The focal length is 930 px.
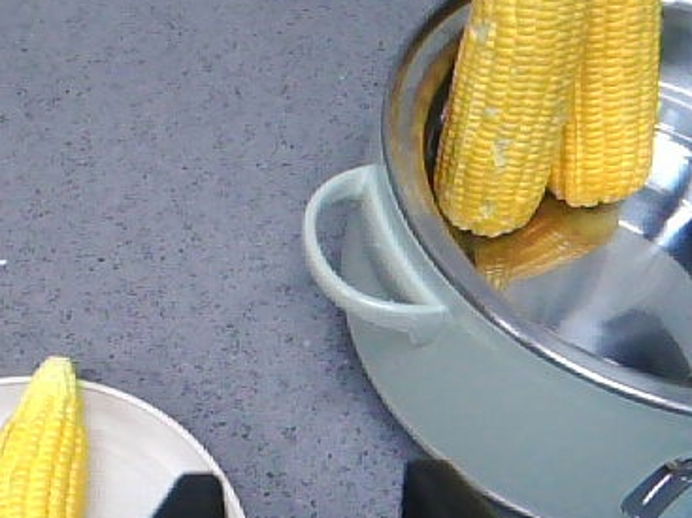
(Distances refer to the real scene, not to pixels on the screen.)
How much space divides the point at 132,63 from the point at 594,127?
278mm

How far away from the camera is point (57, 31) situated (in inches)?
22.22

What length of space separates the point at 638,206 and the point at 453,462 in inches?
7.08

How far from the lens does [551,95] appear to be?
384 millimetres

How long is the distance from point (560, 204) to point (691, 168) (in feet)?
0.24

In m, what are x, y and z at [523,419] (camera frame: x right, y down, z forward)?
(0.065, 0.060, 0.341)

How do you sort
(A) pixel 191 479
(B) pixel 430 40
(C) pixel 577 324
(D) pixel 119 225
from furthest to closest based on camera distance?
(D) pixel 119 225 > (C) pixel 577 324 > (B) pixel 430 40 > (A) pixel 191 479

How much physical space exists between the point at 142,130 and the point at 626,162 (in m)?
0.26

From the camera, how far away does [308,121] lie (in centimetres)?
54.2

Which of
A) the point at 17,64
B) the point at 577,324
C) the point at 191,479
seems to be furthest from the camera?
the point at 17,64

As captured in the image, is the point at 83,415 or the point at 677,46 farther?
the point at 677,46

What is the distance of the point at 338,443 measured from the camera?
424mm

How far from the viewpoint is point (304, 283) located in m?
0.47

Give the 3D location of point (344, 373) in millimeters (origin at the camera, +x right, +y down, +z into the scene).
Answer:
(-1, 56, 446)

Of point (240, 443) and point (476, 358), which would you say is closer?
point (476, 358)

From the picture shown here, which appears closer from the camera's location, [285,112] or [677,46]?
[677,46]

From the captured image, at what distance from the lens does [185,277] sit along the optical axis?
1.534ft

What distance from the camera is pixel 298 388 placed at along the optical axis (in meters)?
0.44

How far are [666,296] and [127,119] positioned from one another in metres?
0.30

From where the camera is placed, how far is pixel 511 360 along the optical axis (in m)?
0.32

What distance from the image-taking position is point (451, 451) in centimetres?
38.1

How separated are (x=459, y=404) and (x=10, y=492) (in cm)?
17.2

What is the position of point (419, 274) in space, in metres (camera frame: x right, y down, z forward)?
(0.027, 0.006, 0.340)
